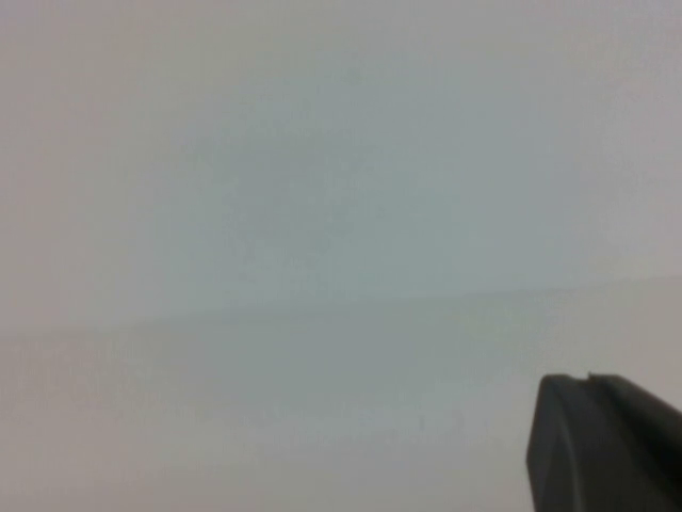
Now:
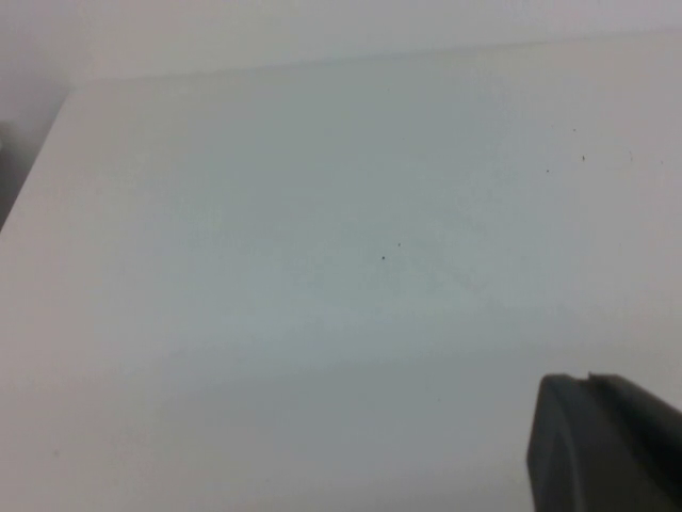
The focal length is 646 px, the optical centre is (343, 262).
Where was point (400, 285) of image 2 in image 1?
out of view
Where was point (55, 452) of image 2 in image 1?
out of view
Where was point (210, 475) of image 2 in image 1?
out of view
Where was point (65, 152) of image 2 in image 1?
out of view
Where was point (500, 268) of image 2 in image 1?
out of view
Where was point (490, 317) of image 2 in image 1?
out of view
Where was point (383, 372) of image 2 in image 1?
out of view
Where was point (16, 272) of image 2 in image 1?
out of view
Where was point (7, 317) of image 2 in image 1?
out of view
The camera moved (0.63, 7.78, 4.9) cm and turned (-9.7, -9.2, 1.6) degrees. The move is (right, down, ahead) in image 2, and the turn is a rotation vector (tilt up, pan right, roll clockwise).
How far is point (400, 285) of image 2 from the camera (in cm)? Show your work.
In image 1: out of view, so can't triangulate
Estimated depth ≈ 32.4 cm
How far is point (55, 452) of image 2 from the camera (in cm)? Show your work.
In image 1: out of view, so can't triangulate
Estimated depth ≈ 26.8 cm
